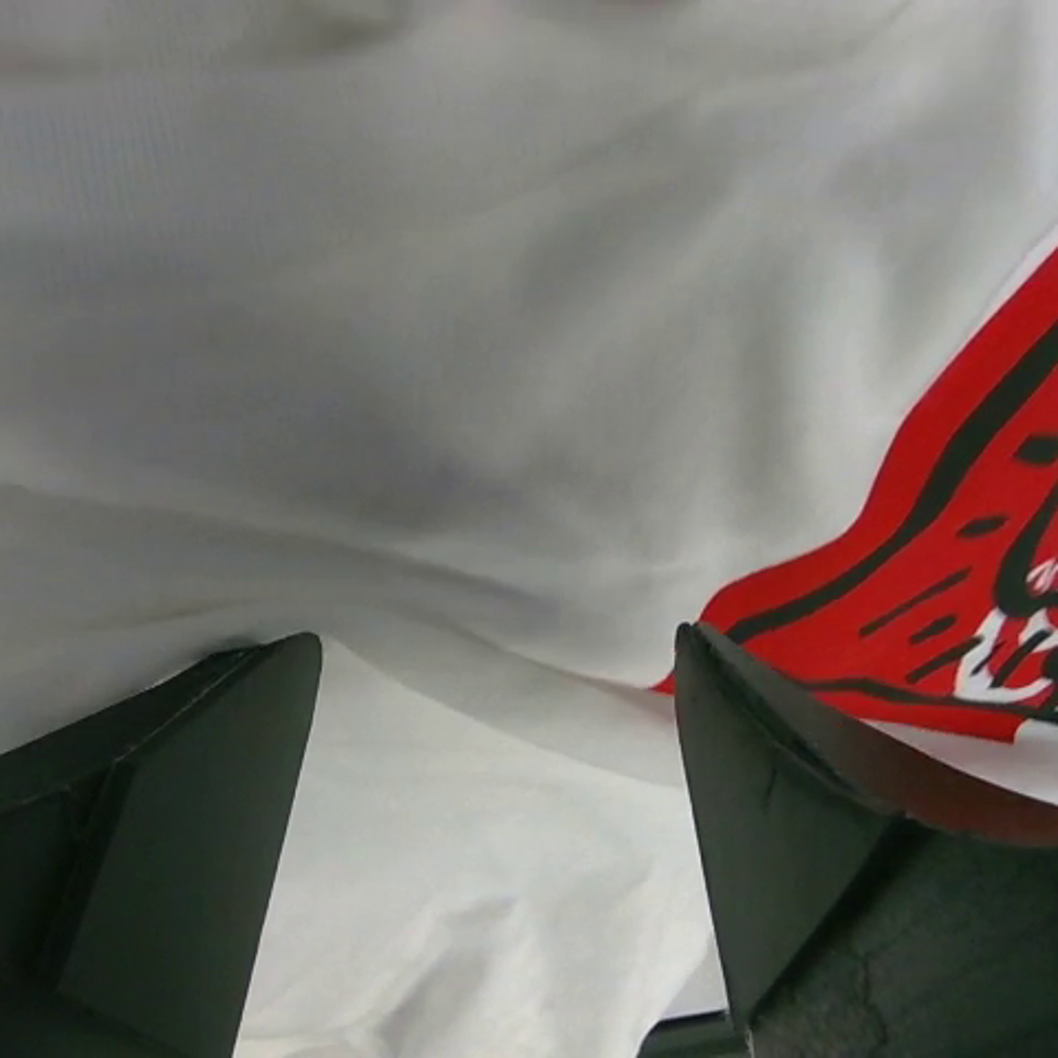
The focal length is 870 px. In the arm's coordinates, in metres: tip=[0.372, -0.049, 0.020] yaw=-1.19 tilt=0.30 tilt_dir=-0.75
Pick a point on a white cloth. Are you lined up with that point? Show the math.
White cloth: pixel (444, 336)
Going straight down, the gripper lands at: (485, 622)
Gap right in the picture ≈ -0.003 m
Gap up in the picture ≈ 0.056 m
Picture right, in the arm's axes = (cos(yaw), sin(yaw)) = (cos(-1.19), sin(-1.19)) = (0.372, -0.928)
Picture up, in the arm's axes = (-sin(yaw), cos(yaw)) = (0.928, 0.372)
Move = gap right × picture right + gap up × picture up = -0.003 × (0.372, -0.928) + 0.056 × (0.928, 0.372) = (0.051, 0.024) m
Goal = tip + move = (0.372, -0.049) + (0.051, 0.024) = (0.423, -0.025) m
Distance to move = √(0.051² + 0.024²) = 0.056 m
Lined up (within 0.02 m)? 0.056 ≥ 0.02, so no
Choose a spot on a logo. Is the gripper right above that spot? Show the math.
Logo: pixel (1032, 567)
Going straight down, the gripper lands at: (485, 622)
Gap right in the picture ≈ 0.128 m
Gap up in the picture ≈ -0.023 m (as if seen from straight overhead; perspective puts the point's pixel above the landing spot)
Picture right, in the arm's axes = (cos(yaw), sin(yaw)) = (cos(-1.19), sin(-1.19)) = (0.372, -0.928)
Picture up, in the arm's axes = (-sin(yaw), cos(yaw)) = (0.928, 0.372)
Move = gap right × picture right + gap up × picture up = 0.128 × (0.372, -0.928) + (-0.023) × (0.928, 0.372) = (0.026, -0.127) m
Goal = tip + move = (0.372, -0.049) + (0.026, -0.127) = (0.398, -0.176) m
Distance to move = √(0.026² + (-0.127)²) = 0.130 m
Lined up (within 0.02 m)? 0.130 ≥ 0.02, so no
